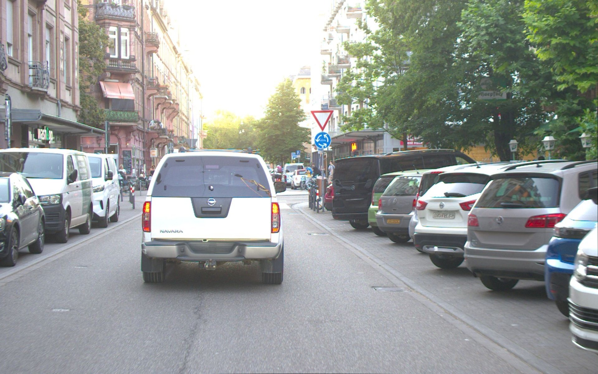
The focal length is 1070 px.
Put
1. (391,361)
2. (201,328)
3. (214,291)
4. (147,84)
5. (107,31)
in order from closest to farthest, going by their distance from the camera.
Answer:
1. (391,361)
2. (201,328)
3. (214,291)
4. (107,31)
5. (147,84)

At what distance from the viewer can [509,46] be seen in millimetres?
31368

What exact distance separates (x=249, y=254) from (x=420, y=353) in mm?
4213

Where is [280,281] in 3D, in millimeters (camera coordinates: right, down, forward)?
(-219, 1277, 13932)

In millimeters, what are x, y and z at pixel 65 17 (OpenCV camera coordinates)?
(-9394, -6675, 43352)

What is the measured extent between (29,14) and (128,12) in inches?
1372

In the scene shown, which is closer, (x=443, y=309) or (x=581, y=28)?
(x=443, y=309)

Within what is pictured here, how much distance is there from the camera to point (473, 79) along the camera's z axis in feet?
114

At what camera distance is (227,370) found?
8385mm

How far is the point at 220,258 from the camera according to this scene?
1300cm

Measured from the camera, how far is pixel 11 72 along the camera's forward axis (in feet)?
101

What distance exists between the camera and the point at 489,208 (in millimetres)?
12831

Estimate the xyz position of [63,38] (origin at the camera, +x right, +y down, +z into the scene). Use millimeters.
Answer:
(-9444, -5798, 43103)

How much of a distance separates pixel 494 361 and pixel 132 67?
64.0 meters

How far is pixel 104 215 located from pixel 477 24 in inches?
616

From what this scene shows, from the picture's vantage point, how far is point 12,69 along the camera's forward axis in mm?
32837

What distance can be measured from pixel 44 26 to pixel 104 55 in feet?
85.5

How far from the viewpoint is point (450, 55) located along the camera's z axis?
35540 millimetres

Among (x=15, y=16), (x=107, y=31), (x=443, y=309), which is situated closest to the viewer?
(x=443, y=309)

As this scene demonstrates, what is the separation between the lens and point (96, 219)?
24175 mm

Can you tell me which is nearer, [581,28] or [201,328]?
[201,328]

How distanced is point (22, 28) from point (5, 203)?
20.9 meters

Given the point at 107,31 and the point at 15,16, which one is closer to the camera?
the point at 15,16
